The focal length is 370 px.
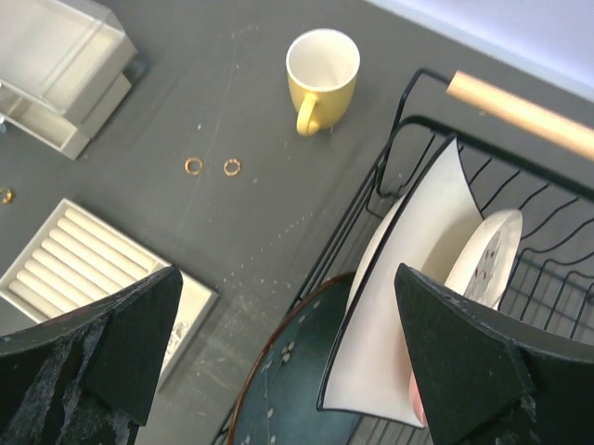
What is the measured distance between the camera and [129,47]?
0.48 m

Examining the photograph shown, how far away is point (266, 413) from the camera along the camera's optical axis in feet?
0.93

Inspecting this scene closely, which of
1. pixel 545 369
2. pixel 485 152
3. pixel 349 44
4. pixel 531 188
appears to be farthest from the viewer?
pixel 531 188

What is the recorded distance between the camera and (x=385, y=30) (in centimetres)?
52.7

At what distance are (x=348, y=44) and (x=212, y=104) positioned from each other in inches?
8.12

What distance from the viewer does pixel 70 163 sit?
491 mm

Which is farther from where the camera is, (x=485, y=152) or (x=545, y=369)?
(x=485, y=152)

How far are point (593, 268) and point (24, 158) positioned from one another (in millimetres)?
745

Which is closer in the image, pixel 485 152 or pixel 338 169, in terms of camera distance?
pixel 485 152

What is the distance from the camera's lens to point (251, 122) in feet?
1.63

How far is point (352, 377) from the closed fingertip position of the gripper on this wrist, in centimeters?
14.4

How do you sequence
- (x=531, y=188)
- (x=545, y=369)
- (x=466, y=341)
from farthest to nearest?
(x=531, y=188) > (x=466, y=341) > (x=545, y=369)

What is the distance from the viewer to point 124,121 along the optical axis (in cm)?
50.4

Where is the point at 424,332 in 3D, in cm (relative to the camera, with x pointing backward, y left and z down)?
(-11.8, -4.2, 3.5)

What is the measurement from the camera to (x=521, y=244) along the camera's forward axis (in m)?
0.44

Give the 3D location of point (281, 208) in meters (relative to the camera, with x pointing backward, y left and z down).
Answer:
(-0.465, 0.019, -0.022)

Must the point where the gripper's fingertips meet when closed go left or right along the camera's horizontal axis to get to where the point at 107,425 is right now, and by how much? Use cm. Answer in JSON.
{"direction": "left", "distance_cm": 4.4}

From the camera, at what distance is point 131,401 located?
4.10 inches

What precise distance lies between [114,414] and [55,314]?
412 mm

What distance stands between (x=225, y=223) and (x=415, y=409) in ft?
0.96

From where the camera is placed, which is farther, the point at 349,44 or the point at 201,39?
the point at 201,39

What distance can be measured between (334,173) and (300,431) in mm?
298

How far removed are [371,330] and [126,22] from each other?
0.57 meters

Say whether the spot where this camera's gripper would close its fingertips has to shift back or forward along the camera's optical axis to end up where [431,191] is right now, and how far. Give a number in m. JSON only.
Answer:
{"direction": "forward", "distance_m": 0.124}

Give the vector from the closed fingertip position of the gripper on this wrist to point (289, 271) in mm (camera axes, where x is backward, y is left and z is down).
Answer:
(-295, 6, 35)

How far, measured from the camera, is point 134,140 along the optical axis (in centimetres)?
49.7

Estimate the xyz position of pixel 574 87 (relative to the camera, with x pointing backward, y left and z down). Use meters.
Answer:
(-0.493, -0.380, -0.189)
